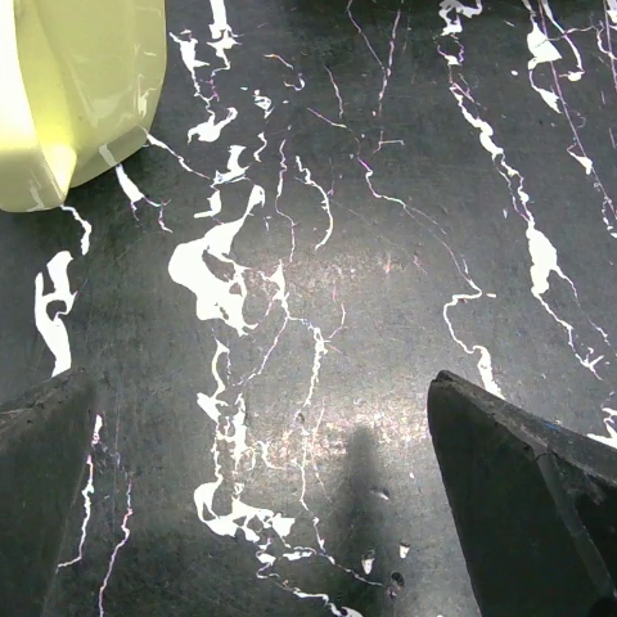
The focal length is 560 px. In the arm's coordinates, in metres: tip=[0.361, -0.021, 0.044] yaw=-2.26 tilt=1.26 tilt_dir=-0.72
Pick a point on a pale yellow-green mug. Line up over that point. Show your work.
Pale yellow-green mug: pixel (36, 71)
Spot straight below the gripper: (252, 406)
Error right in the picture ≈ -0.059 m
Error up in the picture ≈ 0.067 m
Picture right, in the arm's axes = (cos(yaw), sin(yaw)) = (cos(-2.26), sin(-2.26)) = (-0.636, -0.772)
Picture up, in the arm's axes = (-sin(yaw), cos(yaw)) = (0.772, -0.636)
Move = error right * picture right + error up * picture up = -0.059 * (-0.636, -0.772) + 0.067 * (0.772, -0.636) = (0.089, 0.003) m
New position = tip + move = (0.361, -0.021) + (0.089, 0.003) = (0.450, -0.018) m
Distance to move = sqrt(0.089^2 + 0.003^2) = 0.089 m
Lined up before the move (within 0.02 m)? 0.089 >= 0.02, so no
